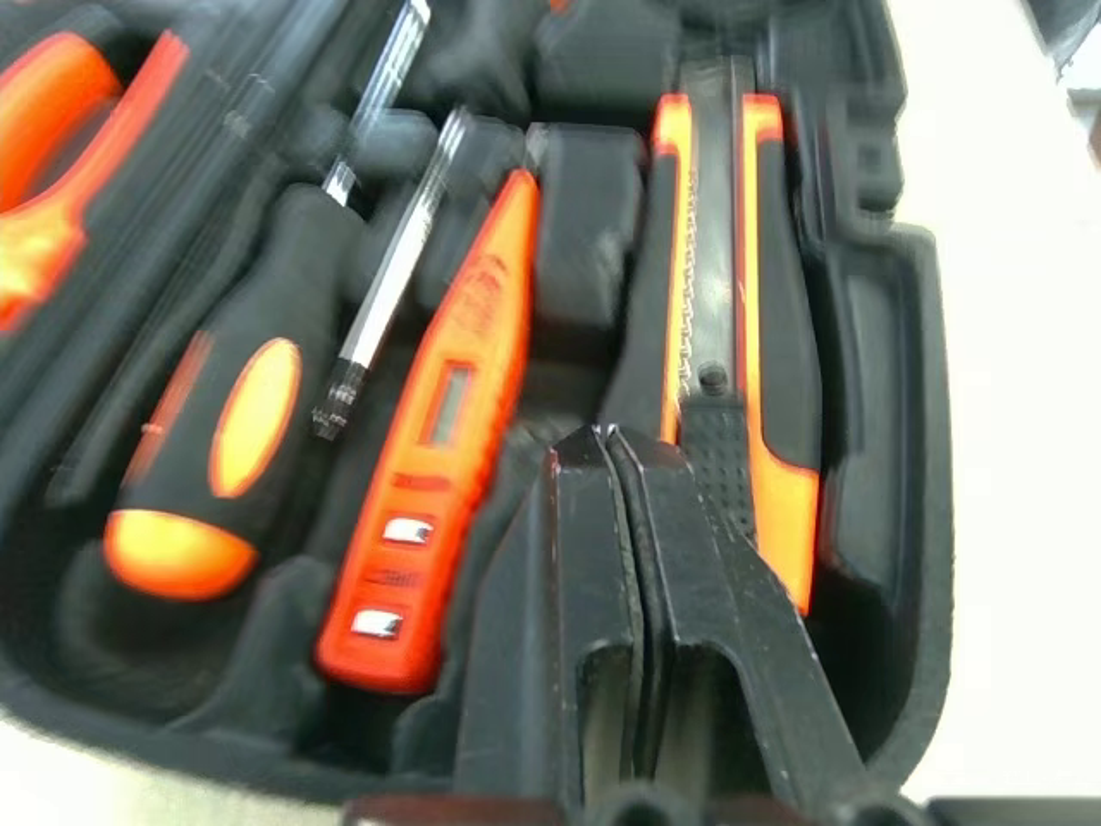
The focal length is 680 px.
**How wide does the orange tester screwdriver at 381,635 measure?**
1.8 cm

